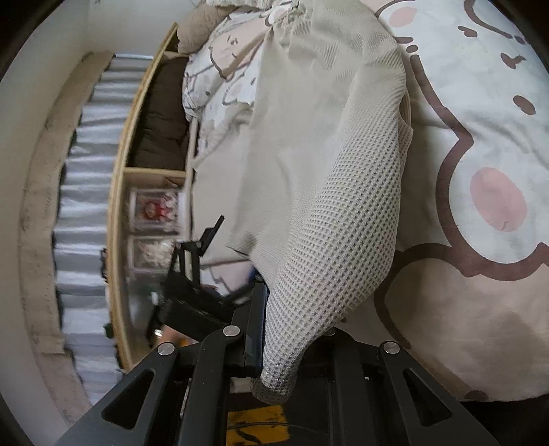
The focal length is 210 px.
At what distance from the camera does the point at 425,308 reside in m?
0.12

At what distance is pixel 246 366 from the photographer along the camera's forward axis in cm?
6.6

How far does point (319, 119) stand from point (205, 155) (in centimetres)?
41.7

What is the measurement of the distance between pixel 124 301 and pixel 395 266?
0.82m

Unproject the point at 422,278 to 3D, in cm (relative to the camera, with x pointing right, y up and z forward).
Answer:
(10.7, -3.1, 12.6)

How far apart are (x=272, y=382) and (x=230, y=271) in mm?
333

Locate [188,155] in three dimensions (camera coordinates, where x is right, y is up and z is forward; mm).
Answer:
(-331, 303, 707)

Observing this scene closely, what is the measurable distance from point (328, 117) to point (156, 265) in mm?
737

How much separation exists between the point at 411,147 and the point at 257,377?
185 mm

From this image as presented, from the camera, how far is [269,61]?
24.3 centimetres

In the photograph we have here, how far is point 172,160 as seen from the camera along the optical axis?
0.69 meters

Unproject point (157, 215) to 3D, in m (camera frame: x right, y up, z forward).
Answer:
(-0.456, 0.077, 0.717)

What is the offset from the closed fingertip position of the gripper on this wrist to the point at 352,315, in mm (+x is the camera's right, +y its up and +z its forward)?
(69, -38, 50)

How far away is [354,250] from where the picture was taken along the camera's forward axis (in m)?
0.07

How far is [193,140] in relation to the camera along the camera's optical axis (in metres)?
0.71

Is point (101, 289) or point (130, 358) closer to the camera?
point (130, 358)

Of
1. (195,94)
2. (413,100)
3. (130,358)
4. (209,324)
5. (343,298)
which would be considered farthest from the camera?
(195,94)

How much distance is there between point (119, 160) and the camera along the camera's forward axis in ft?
1.80

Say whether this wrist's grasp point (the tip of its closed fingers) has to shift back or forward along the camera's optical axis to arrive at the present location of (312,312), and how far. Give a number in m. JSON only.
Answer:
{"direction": "back", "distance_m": 0.054}

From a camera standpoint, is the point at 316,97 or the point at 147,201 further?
the point at 147,201

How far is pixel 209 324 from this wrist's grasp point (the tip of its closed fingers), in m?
0.10

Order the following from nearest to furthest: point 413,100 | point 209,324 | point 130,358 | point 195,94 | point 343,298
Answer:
point 343,298 → point 413,100 → point 209,324 → point 130,358 → point 195,94

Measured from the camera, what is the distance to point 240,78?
0.47 m

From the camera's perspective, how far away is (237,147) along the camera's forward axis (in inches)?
15.07

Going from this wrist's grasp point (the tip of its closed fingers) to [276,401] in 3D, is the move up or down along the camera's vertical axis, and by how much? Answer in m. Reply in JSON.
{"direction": "down", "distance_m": 0.035}

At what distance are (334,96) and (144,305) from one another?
0.95 meters

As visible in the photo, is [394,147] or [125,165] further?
[125,165]
